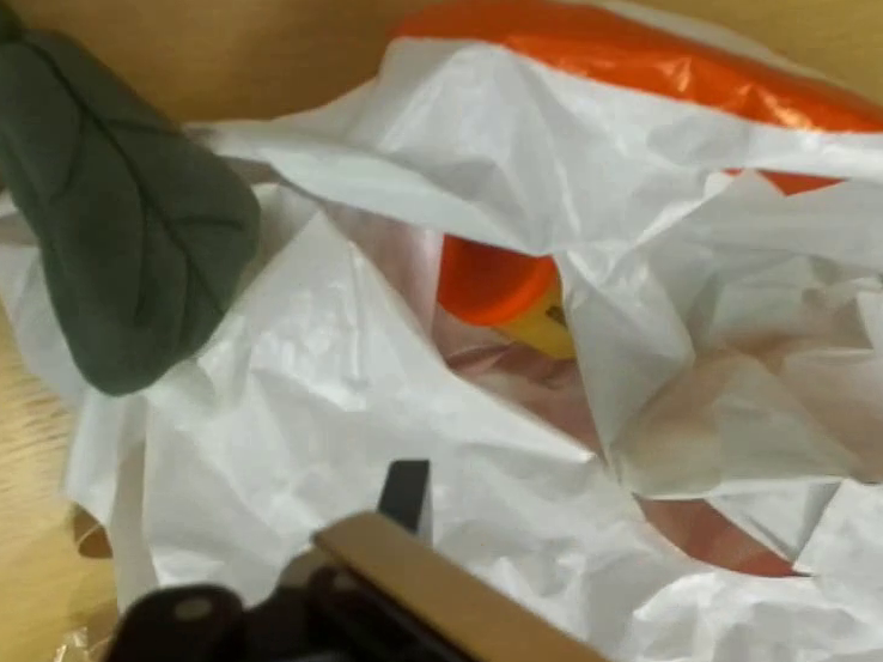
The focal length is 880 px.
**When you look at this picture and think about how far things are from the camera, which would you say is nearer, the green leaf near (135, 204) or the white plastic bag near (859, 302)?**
green leaf

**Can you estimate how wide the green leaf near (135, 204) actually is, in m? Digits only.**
0.045

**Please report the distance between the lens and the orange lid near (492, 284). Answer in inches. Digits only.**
11.5

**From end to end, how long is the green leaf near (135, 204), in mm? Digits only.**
75

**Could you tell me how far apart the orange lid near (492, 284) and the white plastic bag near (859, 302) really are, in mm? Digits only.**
123

